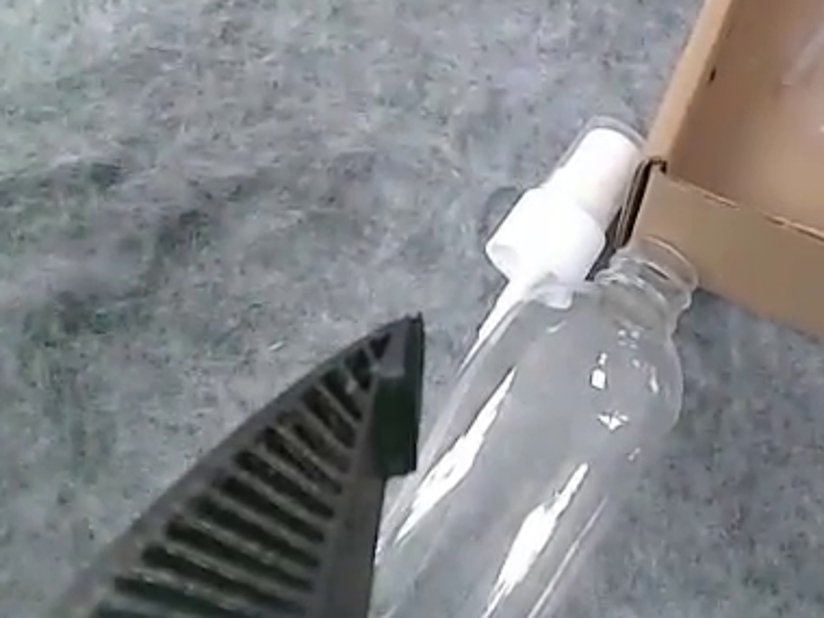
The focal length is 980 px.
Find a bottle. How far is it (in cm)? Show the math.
Pixel: (569, 397)
Edges: (436, 424), (599, 528)
Size in the image = √((599 − 436)² + (528 − 424)²) = 193 px
Physical size ≈ 4.1 cm
Distance = focal length × physical size ÷ size in the image = 980 × 4.1 ÷ 193 = 20.8 cm
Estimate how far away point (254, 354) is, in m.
0.221
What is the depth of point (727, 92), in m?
0.251
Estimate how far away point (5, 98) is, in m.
0.247
